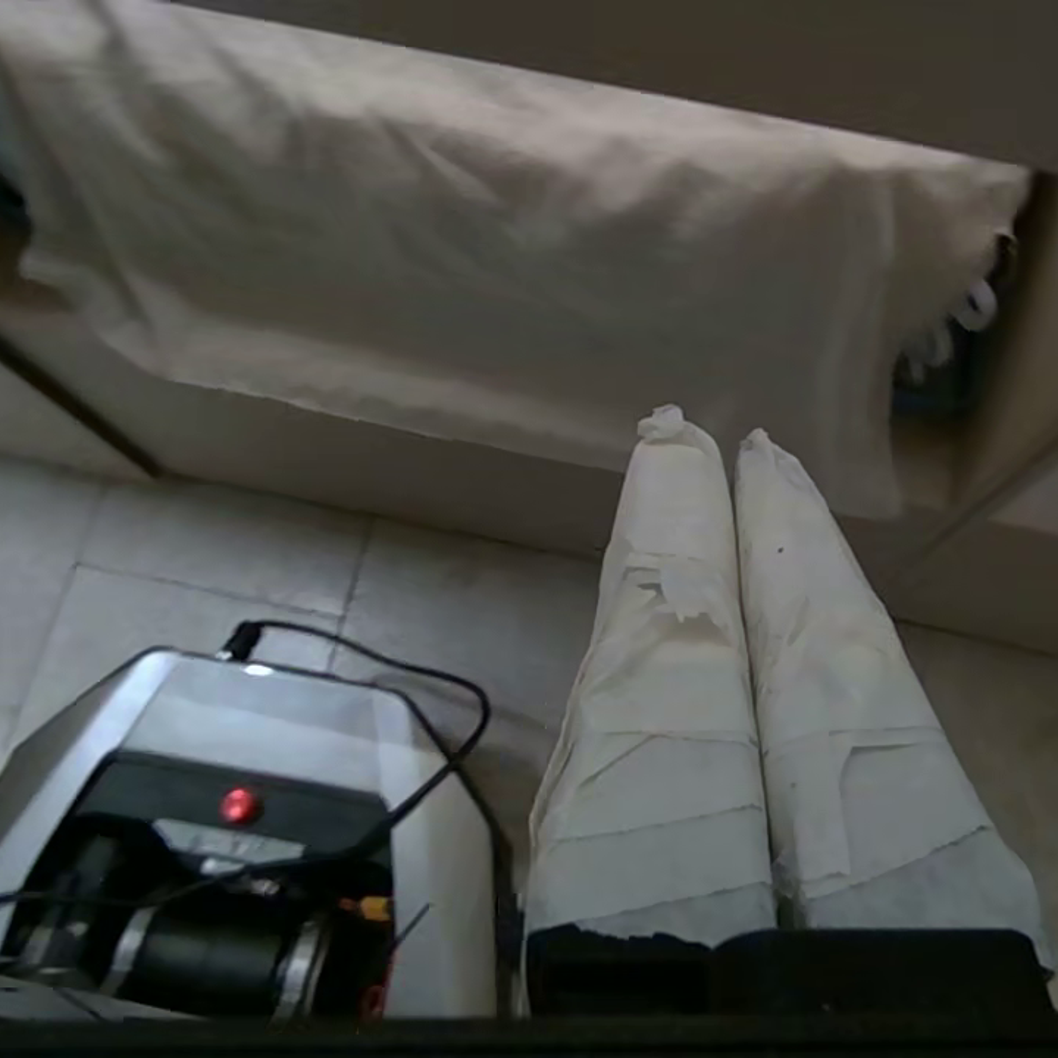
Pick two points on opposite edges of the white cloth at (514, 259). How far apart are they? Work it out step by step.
Physical size ≈ 65.6 cm
Endpoints: (19, 167), (913, 334)
Size in pixels = √((913 − 19)² + (334 − 167)²) = 909 px
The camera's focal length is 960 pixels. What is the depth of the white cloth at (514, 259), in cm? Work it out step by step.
Depth = focal length × physical size / size in pixels = 960 × 65.6 / 909 = 69.3 cm
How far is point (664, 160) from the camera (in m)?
0.62
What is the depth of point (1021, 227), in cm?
69.3
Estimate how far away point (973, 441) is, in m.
0.72
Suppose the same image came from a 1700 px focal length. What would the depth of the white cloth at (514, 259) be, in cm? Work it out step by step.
Depth = focal length × physical size / size in pixels = 1700 × 65.6 / 909 = 122.7 cm
